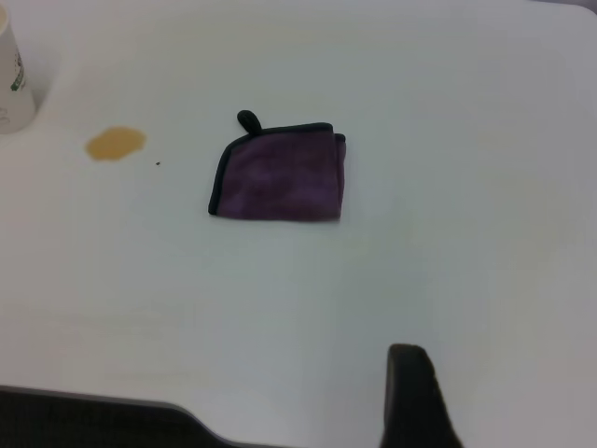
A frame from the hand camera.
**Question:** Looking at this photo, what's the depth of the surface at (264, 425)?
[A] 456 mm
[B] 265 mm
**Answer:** [A] 456 mm

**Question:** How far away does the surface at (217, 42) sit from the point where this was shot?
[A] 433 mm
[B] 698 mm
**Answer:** [B] 698 mm

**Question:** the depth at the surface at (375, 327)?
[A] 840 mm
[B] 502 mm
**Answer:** [B] 502 mm

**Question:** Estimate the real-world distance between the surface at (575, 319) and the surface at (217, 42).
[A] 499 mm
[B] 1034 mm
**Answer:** [A] 499 mm

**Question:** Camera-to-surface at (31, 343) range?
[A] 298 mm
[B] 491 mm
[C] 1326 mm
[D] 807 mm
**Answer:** [B] 491 mm

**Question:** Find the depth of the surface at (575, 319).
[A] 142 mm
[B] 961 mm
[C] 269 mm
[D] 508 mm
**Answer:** [D] 508 mm

